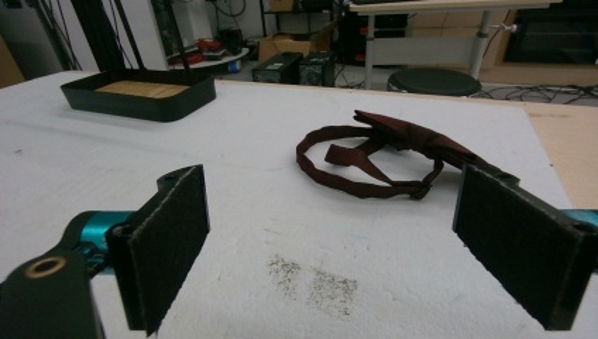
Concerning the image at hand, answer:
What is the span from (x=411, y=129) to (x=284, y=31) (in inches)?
136.77

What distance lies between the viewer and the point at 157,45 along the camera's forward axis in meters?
2.38

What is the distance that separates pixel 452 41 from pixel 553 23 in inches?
34.48

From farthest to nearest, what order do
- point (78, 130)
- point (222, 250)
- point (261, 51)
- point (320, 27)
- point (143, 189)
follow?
point (320, 27) > point (261, 51) > point (78, 130) > point (143, 189) > point (222, 250)

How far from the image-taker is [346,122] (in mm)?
332

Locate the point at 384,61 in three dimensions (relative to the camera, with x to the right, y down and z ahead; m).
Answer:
(0.512, -0.642, 1.828)

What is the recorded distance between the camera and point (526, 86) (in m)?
2.20

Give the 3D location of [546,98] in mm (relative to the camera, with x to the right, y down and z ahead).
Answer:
(1630, -466, 2000)

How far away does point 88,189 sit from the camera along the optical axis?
253mm

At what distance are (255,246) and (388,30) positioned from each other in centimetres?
269.5

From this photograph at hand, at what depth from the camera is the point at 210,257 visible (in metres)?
0.18

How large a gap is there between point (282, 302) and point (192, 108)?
0.963 ft

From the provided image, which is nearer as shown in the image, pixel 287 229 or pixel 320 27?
pixel 287 229

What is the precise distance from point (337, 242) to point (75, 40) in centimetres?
213.6

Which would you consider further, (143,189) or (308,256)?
(143,189)

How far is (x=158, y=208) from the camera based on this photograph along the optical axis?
0.237ft

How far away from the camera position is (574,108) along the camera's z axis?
1.240 ft

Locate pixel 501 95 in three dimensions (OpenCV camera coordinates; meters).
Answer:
(1.399, -0.508, 2.101)

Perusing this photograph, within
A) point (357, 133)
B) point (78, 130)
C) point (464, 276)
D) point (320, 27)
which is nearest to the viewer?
point (464, 276)

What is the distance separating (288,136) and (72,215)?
0.630 feet

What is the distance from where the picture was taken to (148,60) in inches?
93.71

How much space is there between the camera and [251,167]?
0.27 m

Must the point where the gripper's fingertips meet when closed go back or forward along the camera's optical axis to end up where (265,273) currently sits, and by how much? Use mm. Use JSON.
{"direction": "forward", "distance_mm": 59}

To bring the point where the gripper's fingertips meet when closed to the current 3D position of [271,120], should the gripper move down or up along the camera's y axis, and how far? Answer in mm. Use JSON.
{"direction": "up", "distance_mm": 61}

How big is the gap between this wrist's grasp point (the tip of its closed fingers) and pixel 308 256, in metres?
0.08

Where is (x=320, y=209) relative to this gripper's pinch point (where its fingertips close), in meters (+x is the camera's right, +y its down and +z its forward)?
(0.007, 0.022, 0.103)

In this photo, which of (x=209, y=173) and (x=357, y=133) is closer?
(x=209, y=173)
